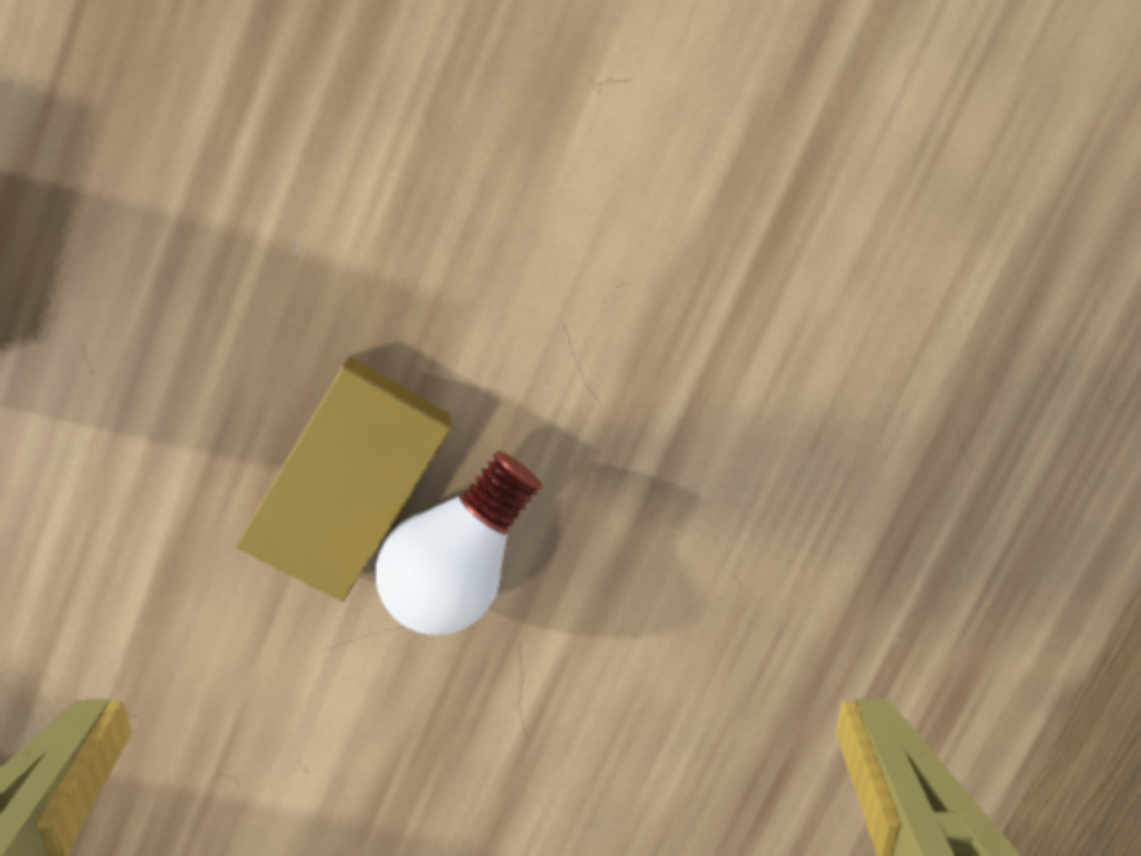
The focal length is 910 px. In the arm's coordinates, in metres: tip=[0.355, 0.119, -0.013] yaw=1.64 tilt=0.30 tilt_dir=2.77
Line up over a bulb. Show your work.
Bulb: pixel (453, 551)
Spot straight below the gripper: (469, 533)
Offset right in the image ≈ -0.002 m
Offset up in the image ≈ -0.003 m
Image right, in the arm's axes = (cos(yaw), sin(yaw)) = (cos(1.64), sin(1.64)) = (-0.069, 0.998)
Image up, in the arm's axes = (-sin(yaw), cos(yaw)) = (-0.998, -0.069)
Move = offset right × image right + offset up × image up = -0.002 × (-0.069, 0.998) + (-0.003) × (-0.998, -0.069) = (0.003, -0.002) m
Target = tip + move = (0.355, 0.119) + (0.003, -0.002) = (0.358, 0.117) m
Length of the move = √(0.003² + (-0.002)²) = 0.004 m
Lined up before moving (within 0.02 m)? 0.004 < 0.02, so yes
